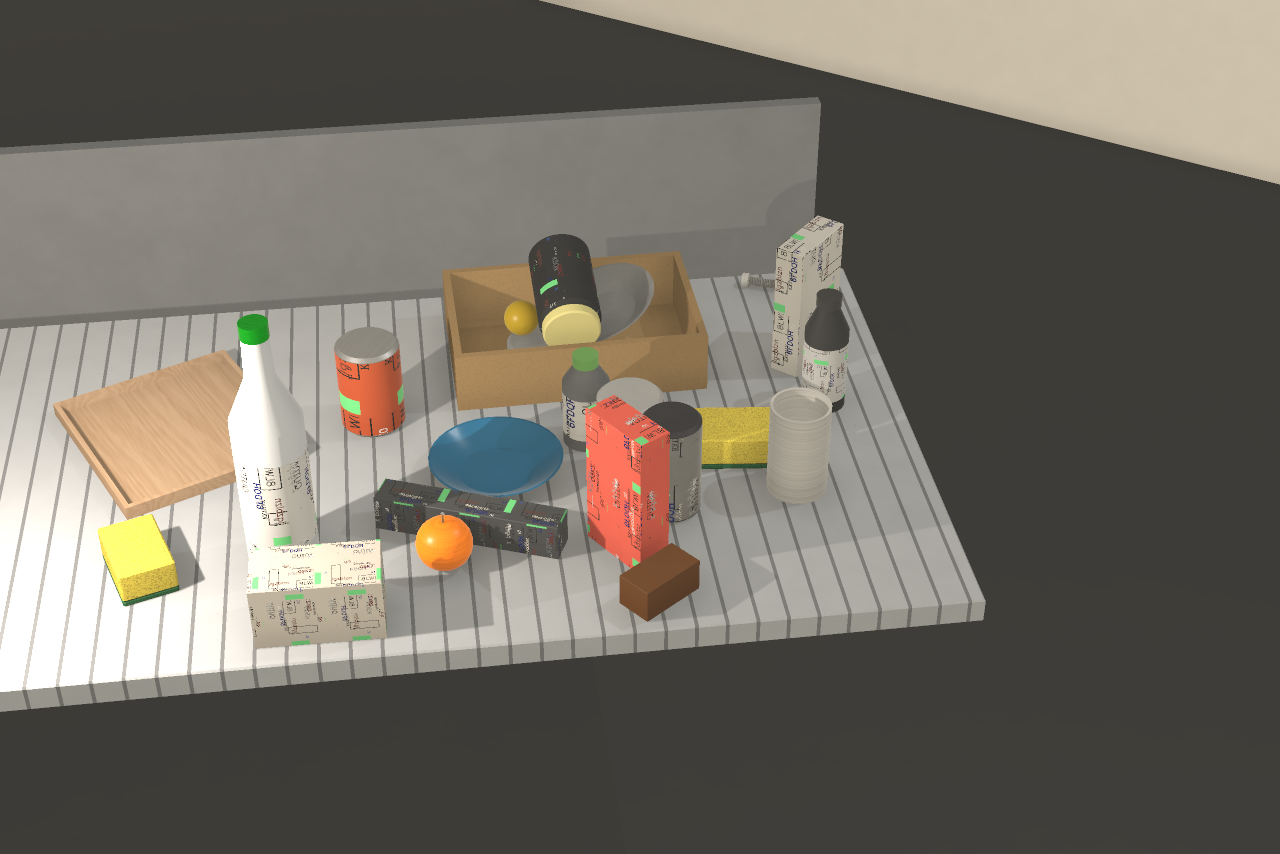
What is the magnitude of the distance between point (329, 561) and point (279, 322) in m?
0.584

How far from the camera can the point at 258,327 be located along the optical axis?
1886mm

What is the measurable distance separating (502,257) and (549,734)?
28.07 inches

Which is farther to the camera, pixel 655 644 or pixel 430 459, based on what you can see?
pixel 430 459

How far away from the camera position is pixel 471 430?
7.312 feet

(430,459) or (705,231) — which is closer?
(430,459)

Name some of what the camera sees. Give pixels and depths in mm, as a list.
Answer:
- box [627, 481]: 1992 mm
- block [659, 582]: 1980 mm

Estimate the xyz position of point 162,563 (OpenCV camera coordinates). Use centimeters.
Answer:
(-49.4, 14.1, 200.1)

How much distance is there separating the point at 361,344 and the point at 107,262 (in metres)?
0.619

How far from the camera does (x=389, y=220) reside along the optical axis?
2.673 m

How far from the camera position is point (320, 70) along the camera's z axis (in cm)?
470.6

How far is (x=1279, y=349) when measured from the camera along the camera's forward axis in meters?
3.711

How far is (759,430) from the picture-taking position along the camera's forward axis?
2.191m

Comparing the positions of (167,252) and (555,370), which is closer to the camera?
(555,370)

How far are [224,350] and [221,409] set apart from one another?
109mm

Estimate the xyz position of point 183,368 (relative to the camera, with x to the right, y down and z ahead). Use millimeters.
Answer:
(-554, -71, 2345)

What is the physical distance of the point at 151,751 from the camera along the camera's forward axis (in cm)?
284.3

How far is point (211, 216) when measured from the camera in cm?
263.2
